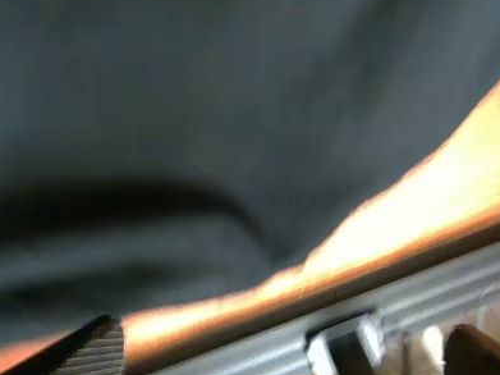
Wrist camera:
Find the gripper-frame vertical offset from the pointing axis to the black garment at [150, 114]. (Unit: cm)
Around 2.6 centimeters up, I think.
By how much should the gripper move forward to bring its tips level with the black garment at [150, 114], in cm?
9.6 centimeters in the pointing direction.
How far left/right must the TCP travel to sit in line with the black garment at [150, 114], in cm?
Maybe 5.5 centimeters to the left.
